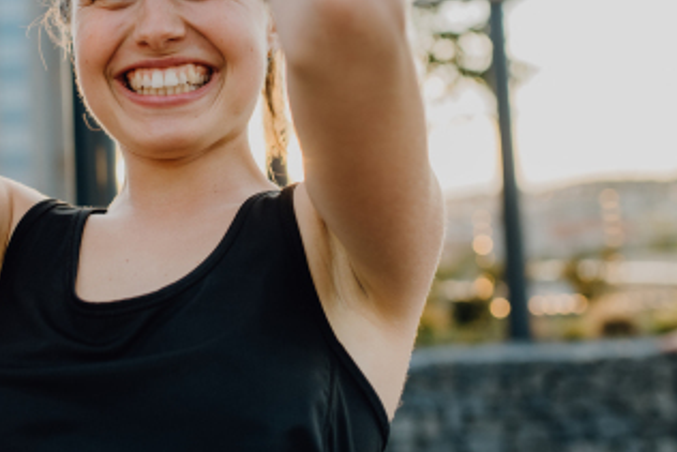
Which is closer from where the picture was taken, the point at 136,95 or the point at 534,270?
the point at 136,95

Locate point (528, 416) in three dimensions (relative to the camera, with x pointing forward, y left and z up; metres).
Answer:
(4.73, -0.97, -0.97)

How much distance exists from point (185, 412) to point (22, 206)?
0.41m

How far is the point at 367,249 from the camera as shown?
857 millimetres

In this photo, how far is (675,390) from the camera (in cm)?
476

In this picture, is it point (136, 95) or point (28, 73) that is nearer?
point (136, 95)

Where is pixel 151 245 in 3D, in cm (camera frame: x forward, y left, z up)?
(100, 22, -2)

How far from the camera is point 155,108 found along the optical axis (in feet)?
3.30

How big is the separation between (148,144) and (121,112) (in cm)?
5

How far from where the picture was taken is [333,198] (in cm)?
81

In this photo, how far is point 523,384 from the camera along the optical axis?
475 centimetres

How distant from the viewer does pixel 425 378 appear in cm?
477

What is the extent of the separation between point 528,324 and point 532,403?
1.85ft

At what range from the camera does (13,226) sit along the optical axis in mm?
1060

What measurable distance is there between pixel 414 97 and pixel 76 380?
1.39 feet

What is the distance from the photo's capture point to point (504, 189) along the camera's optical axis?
5.01 m

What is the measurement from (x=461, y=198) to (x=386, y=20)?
1637 cm

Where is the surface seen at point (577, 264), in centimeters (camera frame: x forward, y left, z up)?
(760, -198, -31)

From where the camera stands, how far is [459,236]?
34.5ft

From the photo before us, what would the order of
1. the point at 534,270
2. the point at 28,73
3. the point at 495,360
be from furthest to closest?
the point at 28,73 > the point at 534,270 > the point at 495,360

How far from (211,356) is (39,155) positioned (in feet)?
200

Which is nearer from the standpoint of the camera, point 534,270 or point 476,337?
point 476,337

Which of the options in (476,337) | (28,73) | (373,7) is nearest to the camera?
(373,7)
